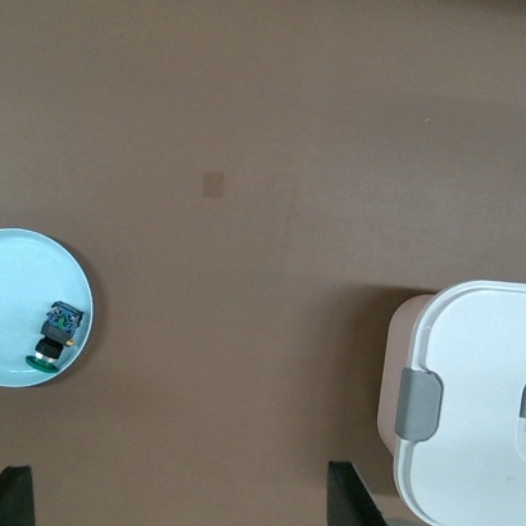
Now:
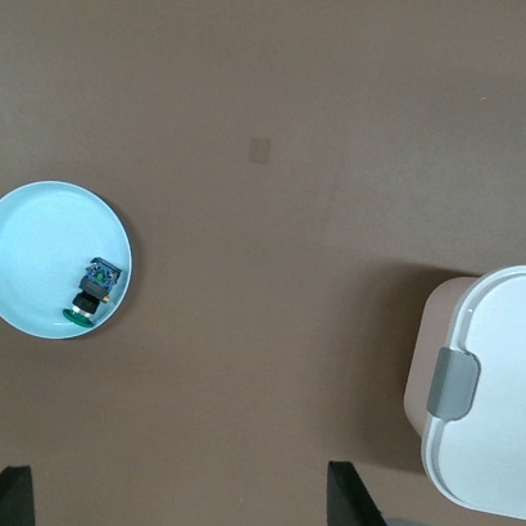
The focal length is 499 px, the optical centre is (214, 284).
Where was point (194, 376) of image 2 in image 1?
[164, 415]
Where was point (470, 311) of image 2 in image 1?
[427, 329]
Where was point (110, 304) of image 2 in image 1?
[74, 348]
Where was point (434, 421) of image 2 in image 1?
[402, 443]
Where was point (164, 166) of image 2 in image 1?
[120, 205]
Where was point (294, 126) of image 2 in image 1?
[245, 158]
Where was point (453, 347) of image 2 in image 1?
[414, 366]
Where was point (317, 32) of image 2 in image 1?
[260, 67]
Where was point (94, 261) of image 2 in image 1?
[54, 305]
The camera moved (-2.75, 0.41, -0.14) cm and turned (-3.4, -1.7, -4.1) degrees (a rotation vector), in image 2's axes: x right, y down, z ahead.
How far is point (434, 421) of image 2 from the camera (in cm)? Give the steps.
Match in image 1: (402, 443)
Lens distortion: small
Without the rotation = (402, 443) rotated by (3.4, 1.7, 4.1) degrees = (405, 426)
Parallax in x = 405 - 434 = -29 px
Pixels from centre = 405 - 214 = 191 px
Depth = (focal length × move right - pixels from centre × move ahead) / parallax = (499 × (-2.75) - 191 × (-0.14)) / (-29) = (-1372.25 - (-26.74)) / (-29) = -1345.51 / (-29) = 46.4 cm
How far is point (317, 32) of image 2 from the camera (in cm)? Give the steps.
Match in image 1: (260, 67)
Lens distortion: small
Without the rotation = (260, 67) rotated by (3.4, 1.7, 4.1) degrees = (293, 35)
Parallax in x = 293 - 317 = -24 px
Pixels from centre = 293 - 214 = 79 px
Depth = (focal length × move right - pixels from centre × move ahead) / parallax = (499 × (-2.75) - 79 × (-0.14)) / (-24) = (-1372.25 - (-11.06)) / (-24) = -1361.19 / (-24) = 56.7 cm
